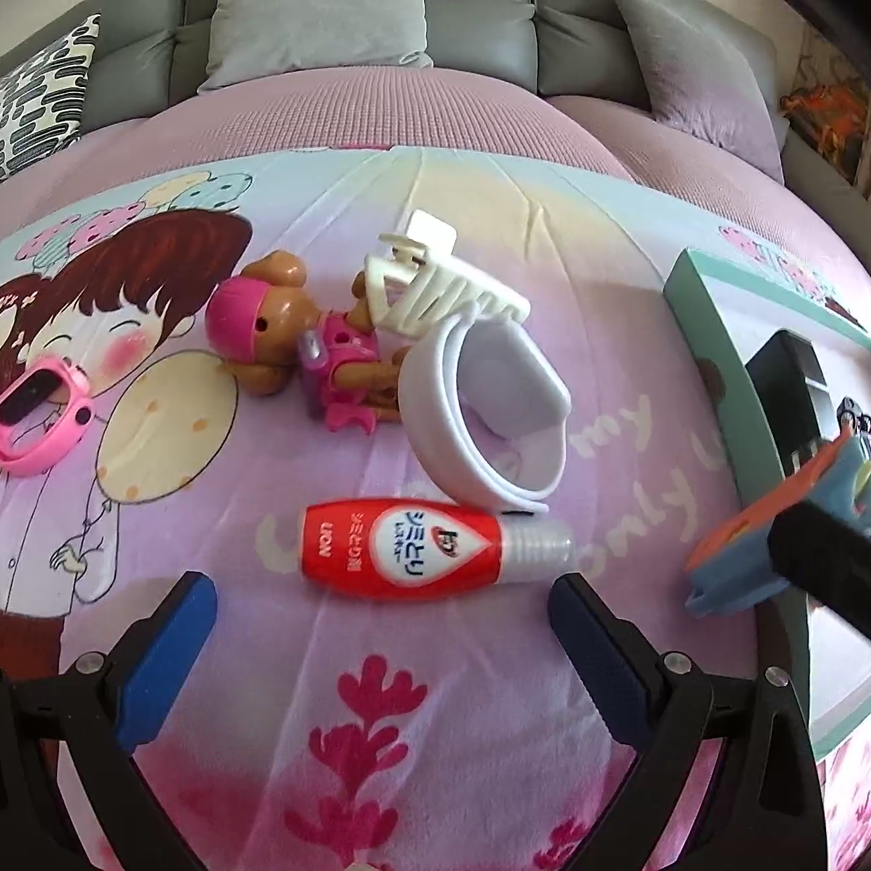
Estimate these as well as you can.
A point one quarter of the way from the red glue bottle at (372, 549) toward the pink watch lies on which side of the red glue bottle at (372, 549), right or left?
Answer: left
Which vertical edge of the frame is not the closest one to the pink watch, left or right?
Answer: right
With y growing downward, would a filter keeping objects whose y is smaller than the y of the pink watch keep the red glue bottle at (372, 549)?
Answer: no
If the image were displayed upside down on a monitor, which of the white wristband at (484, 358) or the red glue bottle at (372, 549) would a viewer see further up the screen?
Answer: the red glue bottle
